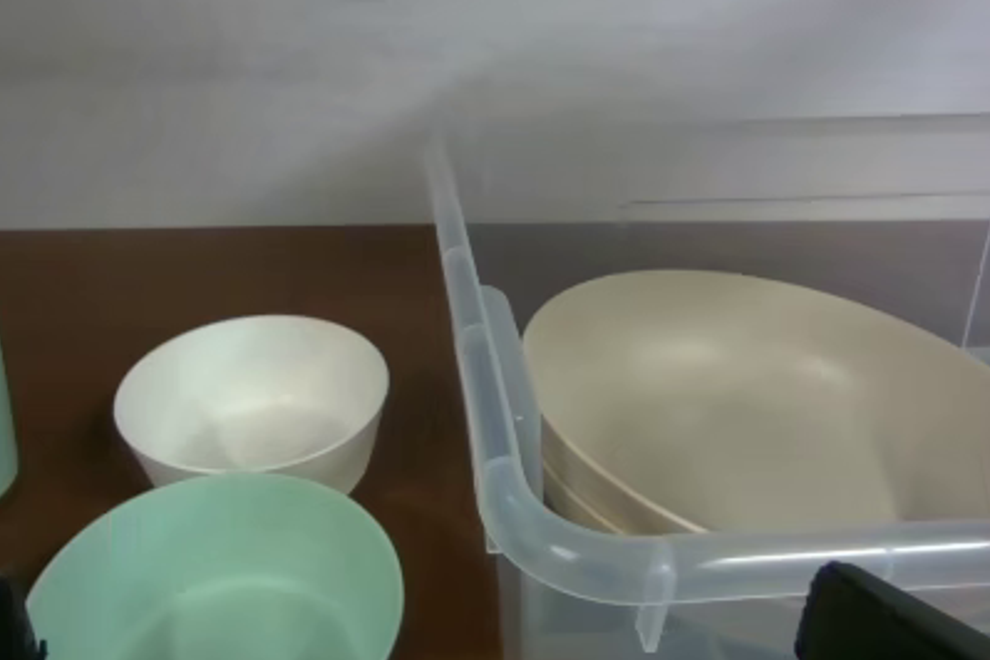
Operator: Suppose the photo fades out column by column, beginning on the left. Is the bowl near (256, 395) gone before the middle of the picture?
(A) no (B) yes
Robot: B
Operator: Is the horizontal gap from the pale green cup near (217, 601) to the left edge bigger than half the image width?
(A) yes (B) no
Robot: B
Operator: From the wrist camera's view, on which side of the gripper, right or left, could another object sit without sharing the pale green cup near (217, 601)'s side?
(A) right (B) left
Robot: A
